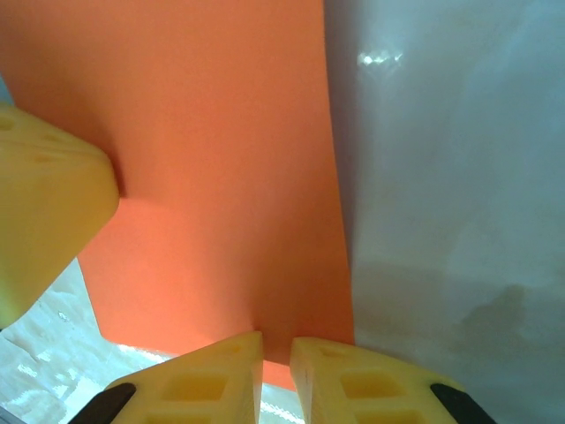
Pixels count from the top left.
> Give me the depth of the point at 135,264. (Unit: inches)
3.9in
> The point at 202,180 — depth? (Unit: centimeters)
7.6cm
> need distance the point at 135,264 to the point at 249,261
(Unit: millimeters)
40mm
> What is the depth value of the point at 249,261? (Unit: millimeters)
80mm
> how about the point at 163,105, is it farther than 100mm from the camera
no
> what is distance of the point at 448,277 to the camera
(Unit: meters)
0.062m
